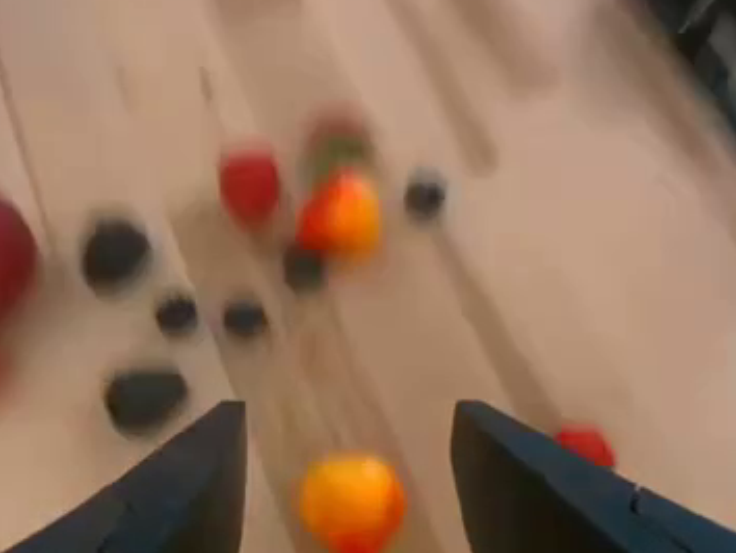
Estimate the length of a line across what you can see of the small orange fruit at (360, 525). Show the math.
True size ≈ 2.8 cm
Edges: (325, 549), (403, 498)
Size in pixels = √((403 − 325)² + (549 − 498)²) = 93 px
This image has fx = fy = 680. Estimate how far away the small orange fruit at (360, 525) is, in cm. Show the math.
Depth = focal length × true size ÷ size in pixels = 680 × 2.8 ÷ 93 = 20.5 cm
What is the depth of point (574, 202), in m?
0.27
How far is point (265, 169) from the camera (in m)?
0.24
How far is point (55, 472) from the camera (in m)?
0.22
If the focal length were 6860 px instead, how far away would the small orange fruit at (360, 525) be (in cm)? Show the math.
Depth = focal length × true size ÷ size in pixels = 6860 × 2.8 ÷ 93 = 206.5 cm
